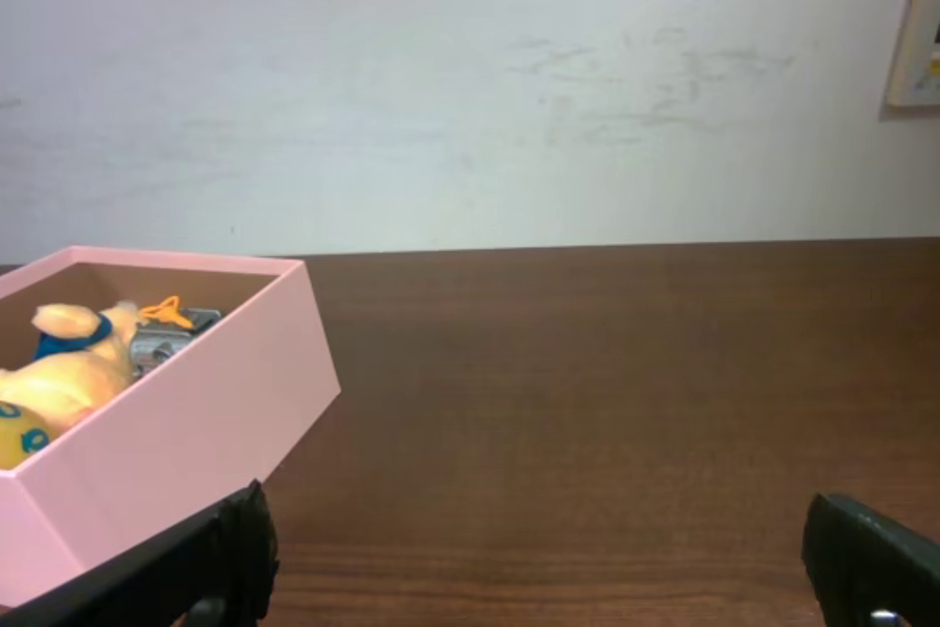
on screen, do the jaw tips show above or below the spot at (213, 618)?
above
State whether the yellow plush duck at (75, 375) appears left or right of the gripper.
left
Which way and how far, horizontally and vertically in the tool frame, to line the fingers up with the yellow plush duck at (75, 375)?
left by 0.279 m, then down by 0.101 m
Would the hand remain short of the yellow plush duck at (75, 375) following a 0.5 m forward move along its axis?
no
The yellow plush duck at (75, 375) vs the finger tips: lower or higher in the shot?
higher
